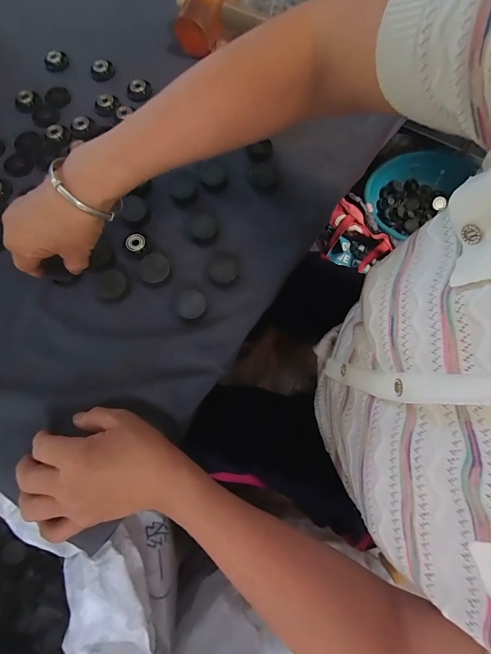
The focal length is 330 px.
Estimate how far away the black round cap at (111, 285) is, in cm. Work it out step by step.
Opposite edges: (113, 268), (112, 302)
Physical size ≈ 3.6 cm
Size in the image = √((113 - 112)² + (302 - 268)²) = 34 px
Distance from the camera = focal length · physical size / size in the image = 330 · 3.6 / 34 = 34.9 cm
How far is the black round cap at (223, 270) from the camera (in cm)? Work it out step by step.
Opposite edges: (207, 269), (239, 269)
Physical size ≈ 3.5 cm
Size in the image = 239 - 207 = 32 px
Distance from the camera = focal length · physical size / size in the image = 330 · 3.5 / 32 = 36.1 cm
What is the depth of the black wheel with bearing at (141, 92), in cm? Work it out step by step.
Opposite edges: (126, 90), (152, 90)
Physical size ≈ 3.4 cm
Size in the image = 152 - 126 = 26 px
Distance from the camera = focal length · physical size / size in the image = 330 · 3.4 / 26 = 43.2 cm
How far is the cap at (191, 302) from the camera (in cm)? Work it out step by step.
Opposite edges: (191, 288), (191, 320)
Physical size ≈ 3.4 cm
Size in the image = 320 - 288 = 32 px
Distance from the camera = focal length · physical size / size in the image = 330 · 3.4 / 32 = 35.1 cm
